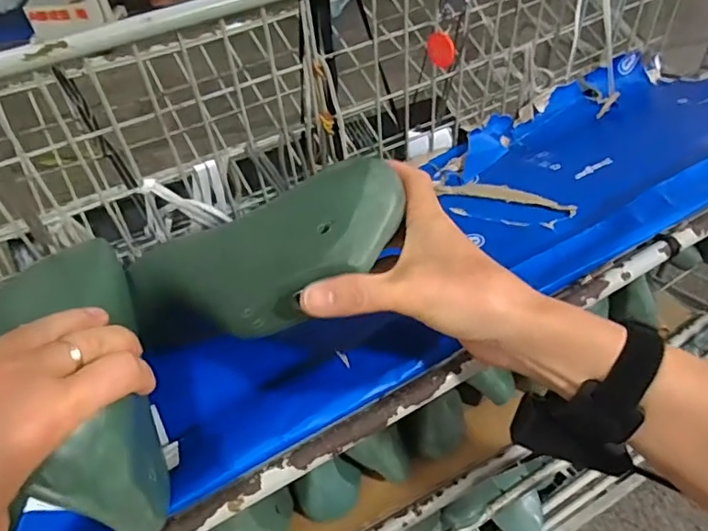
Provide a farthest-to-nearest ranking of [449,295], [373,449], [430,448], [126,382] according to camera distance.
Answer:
[430,448] > [373,449] > [449,295] > [126,382]

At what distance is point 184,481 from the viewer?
0.349 meters

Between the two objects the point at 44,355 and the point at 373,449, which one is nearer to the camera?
the point at 44,355

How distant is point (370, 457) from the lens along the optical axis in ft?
1.647

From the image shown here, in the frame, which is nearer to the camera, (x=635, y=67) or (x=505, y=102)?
(x=505, y=102)

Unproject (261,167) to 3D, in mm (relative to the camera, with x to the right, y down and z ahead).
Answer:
(-92, -97, 565)

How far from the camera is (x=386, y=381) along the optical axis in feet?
1.239

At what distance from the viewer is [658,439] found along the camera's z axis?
297mm

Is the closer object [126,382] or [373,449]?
[126,382]

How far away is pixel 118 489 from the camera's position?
11.11 inches

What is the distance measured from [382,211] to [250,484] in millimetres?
181

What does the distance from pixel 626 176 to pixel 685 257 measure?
0.184 meters

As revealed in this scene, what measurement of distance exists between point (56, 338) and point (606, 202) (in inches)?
17.43

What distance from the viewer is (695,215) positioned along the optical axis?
454 mm

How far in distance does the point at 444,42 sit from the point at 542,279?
10.22 inches

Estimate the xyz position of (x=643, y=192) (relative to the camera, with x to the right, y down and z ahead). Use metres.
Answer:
(0.254, -0.064, 0.481)

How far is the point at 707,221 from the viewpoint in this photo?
452mm

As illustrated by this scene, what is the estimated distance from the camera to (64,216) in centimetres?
50.0

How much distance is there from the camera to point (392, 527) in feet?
1.701

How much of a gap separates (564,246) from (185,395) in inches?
12.85

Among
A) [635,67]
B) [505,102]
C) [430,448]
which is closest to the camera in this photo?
[430,448]

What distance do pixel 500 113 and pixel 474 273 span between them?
0.447m

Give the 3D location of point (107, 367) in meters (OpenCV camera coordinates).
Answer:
(-0.113, 0.047, 0.264)
